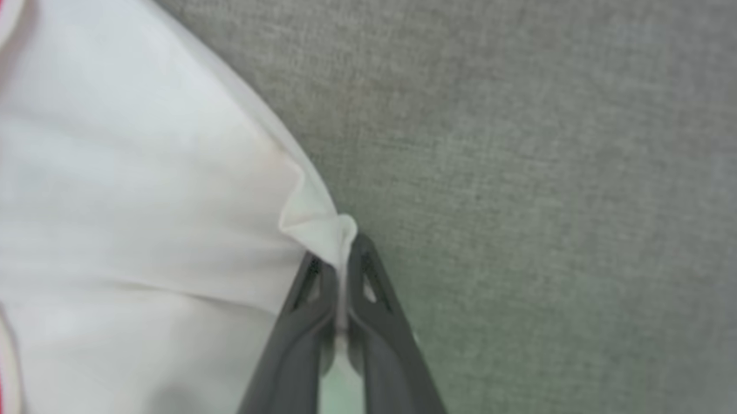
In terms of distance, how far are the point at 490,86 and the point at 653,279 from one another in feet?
0.20

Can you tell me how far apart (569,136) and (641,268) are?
0.124ft

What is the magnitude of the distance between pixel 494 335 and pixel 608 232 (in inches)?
1.39

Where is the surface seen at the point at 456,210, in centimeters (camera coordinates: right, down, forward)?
(2.0, 0.1, 9.7)

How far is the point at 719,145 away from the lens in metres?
0.10

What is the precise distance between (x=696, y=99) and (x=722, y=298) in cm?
5.0

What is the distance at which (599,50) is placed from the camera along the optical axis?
93mm

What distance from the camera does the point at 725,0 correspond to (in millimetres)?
98

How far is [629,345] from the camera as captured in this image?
10.7cm

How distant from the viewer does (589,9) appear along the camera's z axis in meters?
0.09

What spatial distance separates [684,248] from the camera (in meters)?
0.10

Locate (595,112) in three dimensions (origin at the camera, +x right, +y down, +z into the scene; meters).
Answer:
(0.049, -0.020, 0.095)

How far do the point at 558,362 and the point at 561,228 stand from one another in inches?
1.32

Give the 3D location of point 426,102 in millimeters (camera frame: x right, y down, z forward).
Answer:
(12, -22, 93)

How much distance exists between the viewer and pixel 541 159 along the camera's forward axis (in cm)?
9.7

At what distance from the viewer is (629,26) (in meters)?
0.09

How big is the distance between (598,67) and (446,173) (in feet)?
0.13

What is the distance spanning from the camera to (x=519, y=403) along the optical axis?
0.347 feet
